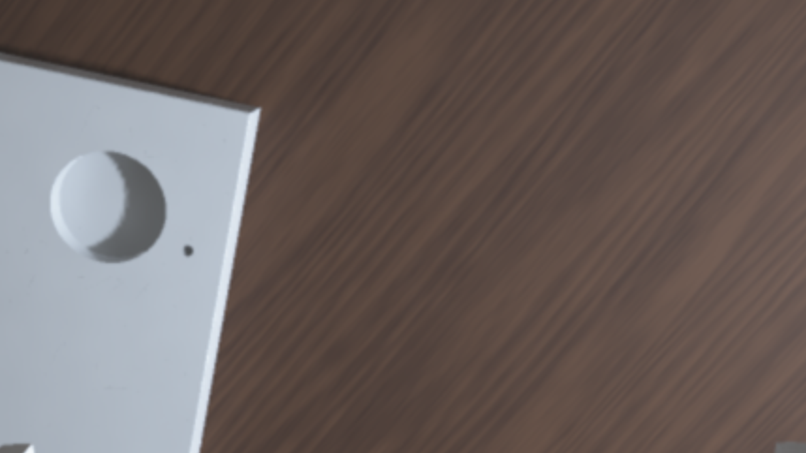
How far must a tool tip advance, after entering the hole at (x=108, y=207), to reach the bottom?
0.01 m
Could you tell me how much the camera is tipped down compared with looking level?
78 deg
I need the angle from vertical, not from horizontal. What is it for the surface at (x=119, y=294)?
90 deg
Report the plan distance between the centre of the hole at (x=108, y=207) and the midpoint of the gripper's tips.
0.10 m
